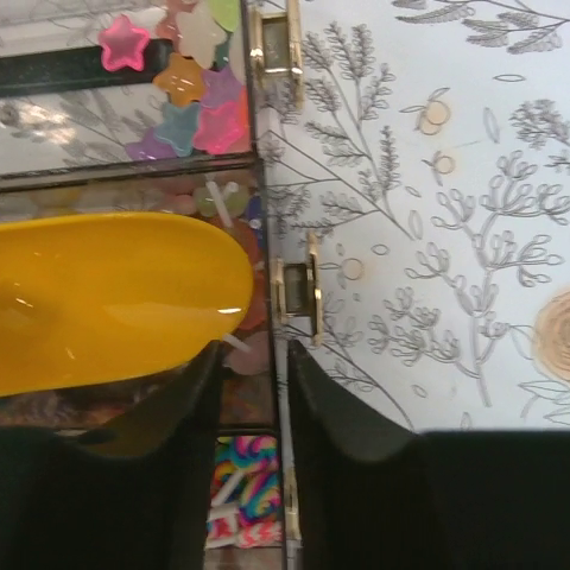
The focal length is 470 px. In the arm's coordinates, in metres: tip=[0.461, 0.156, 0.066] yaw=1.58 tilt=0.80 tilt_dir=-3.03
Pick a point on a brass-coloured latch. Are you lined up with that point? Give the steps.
Brass-coloured latch: at (274, 32)
Going straight down, the gripper lands at: (263, 332)
Error right in the picture ≈ 0.004 m
Error up in the picture ≈ 0.111 m
Picture right, in the arm's axes = (cos(yaw), sin(yaw)) = (cos(1.58), sin(1.58)) = (-0.009, 1.000)
Picture up, in the arm's axes = (-sin(yaw), cos(yaw)) = (-1.000, -0.009)
Move = error right × picture right + error up × picture up = 0.004 × (-0.009, 1.000) + 0.111 × (-1.000, -0.009) = (-0.111, 0.003) m
Goal = tip + move = (0.461, 0.156) + (-0.111, 0.003) = (0.350, 0.159) m
Length of the move = √((-0.111)² + 0.003²) = 0.111 m
Lined up (within 0.02 m)? 0.111 ≥ 0.02, so no
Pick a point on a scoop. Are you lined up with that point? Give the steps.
Scoop: at (0, 309)
Going straight down, the gripper lands at: (263, 332)
Error right in the picture ≈ -0.095 m
Error up in the picture ≈ 0.011 m
Picture right, in the arm's axes = (cos(yaw), sin(yaw)) = (cos(1.58), sin(1.58)) = (-0.009, 1.000)
Picture up, in the arm's axes = (-sin(yaw), cos(yaw)) = (-1.000, -0.009)
Move = error right × picture right + error up × picture up = -0.095 × (-0.009, 1.000) + 0.011 × (-1.000, -0.009) = (-0.010, -0.095) m
Goal = tip + move = (0.461, 0.156) + (-0.010, -0.095) = (0.451, 0.061) m
Length of the move = √((-0.010)² + (-0.095)²) = 0.096 m
Lined up (within 0.02 m)? 0.096 ≥ 0.02, so no
